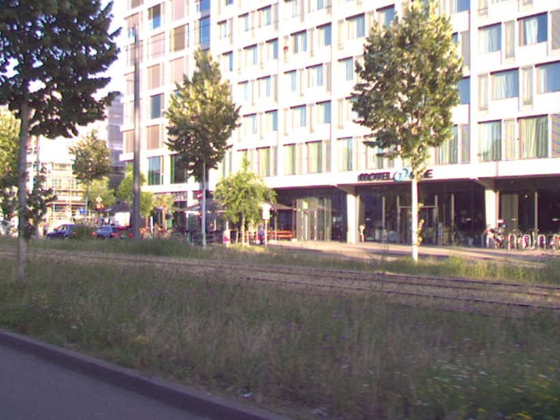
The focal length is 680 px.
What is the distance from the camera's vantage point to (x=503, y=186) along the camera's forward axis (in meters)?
41.7

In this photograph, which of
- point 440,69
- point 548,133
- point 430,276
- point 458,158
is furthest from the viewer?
point 458,158

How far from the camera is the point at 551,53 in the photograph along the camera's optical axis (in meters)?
37.3

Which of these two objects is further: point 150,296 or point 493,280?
point 493,280

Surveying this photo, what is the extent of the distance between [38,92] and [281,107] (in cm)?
4183

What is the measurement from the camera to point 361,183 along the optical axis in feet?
155

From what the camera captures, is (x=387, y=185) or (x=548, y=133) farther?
(x=387, y=185)

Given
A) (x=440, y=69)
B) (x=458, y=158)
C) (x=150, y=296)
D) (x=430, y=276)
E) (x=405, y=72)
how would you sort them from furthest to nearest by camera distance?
(x=458, y=158)
(x=405, y=72)
(x=440, y=69)
(x=430, y=276)
(x=150, y=296)

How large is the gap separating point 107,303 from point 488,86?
35.4 m

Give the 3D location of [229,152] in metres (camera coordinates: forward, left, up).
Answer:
(27.37, 2.00, 2.27)

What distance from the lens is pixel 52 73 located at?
11.5 metres

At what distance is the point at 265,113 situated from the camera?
5476cm

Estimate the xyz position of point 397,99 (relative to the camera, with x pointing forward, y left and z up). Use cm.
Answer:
(1953, -340, 309)

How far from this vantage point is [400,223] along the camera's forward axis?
47.6m

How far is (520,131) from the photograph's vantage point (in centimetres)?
3890

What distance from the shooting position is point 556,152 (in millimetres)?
37091

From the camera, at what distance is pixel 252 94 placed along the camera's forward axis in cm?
5590

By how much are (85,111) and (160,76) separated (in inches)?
2377

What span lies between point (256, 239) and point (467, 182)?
17048mm

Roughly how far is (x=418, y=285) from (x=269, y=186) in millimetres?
41071

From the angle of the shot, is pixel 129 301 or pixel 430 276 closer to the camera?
pixel 129 301

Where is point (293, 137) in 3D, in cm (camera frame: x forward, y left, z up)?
(5235, -106, 541)

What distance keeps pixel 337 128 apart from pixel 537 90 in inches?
591
